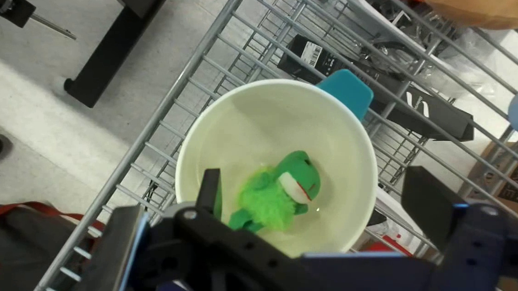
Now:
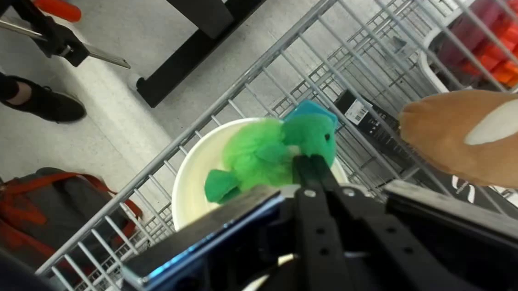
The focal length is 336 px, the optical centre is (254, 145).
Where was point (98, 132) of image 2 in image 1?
[31, 152]
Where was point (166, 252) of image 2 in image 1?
on the gripper
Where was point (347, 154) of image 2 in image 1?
hidden
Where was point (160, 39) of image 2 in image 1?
[78, 33]
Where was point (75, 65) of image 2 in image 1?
[20, 26]
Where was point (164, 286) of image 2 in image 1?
on the gripper
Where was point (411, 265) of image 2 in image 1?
on the gripper
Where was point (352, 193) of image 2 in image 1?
on the gripper
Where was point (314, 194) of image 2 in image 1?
on the gripper
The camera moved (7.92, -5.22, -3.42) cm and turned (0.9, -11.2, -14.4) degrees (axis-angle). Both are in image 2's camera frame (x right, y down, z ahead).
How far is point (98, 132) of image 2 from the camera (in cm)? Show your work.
In image 1: (31, 152)
Lens distortion: small
With the camera's turn undone = (31, 152) rotated by (-0.9, 11.2, 14.4) degrees = (119, 114)
Disparity in x = 119 − 98 = 21 px
Pixels from centre = 119 − 254 = -135 px
Depth = (focal length × move right − pixels from centre × move ahead) / disparity = (336 × 7.92 − (-135) × (-3.42)) / 21 = (2661.12 − 461.7) / 21 = 2199.42 / 21 = 104.7 cm
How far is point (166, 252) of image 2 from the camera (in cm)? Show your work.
In image 1: it moves with the camera, so can't triangulate
Depth by eye ≈ 9.2 cm
